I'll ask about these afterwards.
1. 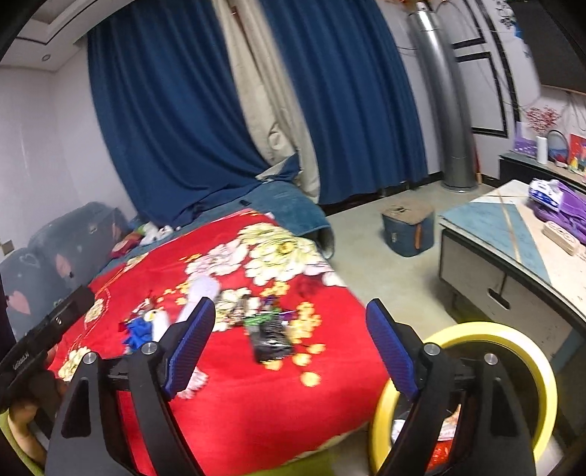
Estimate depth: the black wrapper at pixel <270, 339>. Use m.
0.24
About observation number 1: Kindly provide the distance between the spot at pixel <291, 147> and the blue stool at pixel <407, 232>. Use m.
0.99
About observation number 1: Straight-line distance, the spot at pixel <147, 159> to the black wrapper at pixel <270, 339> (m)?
1.73
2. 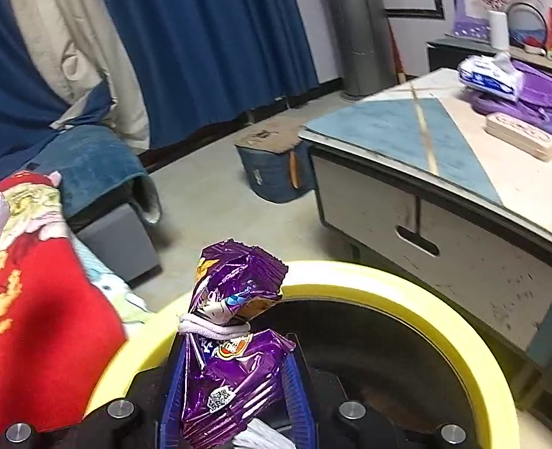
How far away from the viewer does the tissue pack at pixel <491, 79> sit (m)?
0.62
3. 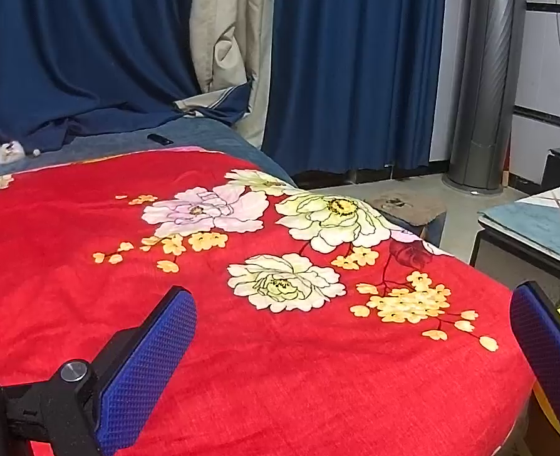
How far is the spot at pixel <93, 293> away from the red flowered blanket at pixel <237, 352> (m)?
0.15
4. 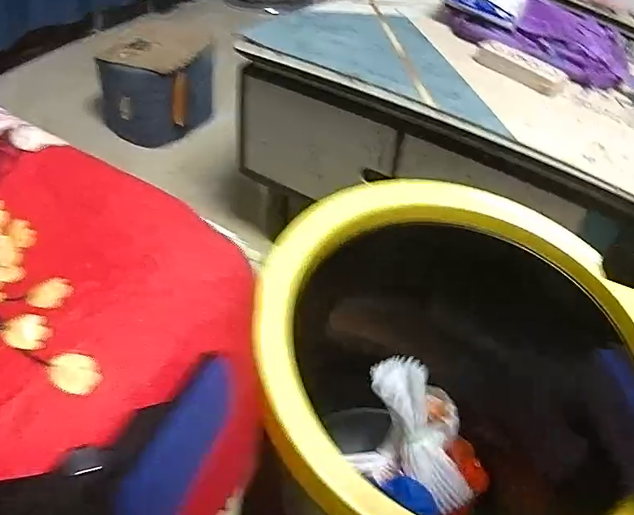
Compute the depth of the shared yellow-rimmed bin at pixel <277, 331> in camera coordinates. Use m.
0.24
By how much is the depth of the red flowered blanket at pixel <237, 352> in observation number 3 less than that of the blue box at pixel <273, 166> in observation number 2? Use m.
0.95
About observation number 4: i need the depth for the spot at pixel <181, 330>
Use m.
0.19
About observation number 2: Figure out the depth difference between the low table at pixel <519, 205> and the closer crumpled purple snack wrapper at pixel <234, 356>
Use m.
0.30
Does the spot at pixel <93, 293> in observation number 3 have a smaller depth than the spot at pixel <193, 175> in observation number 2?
yep
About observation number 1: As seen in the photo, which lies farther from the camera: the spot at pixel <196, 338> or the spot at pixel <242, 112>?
spot at pixel <242, 112>
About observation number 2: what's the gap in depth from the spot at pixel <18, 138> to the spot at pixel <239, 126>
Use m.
0.76
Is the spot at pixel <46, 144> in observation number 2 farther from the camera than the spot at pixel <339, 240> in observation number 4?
yep
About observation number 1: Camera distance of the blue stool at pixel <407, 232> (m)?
1.13
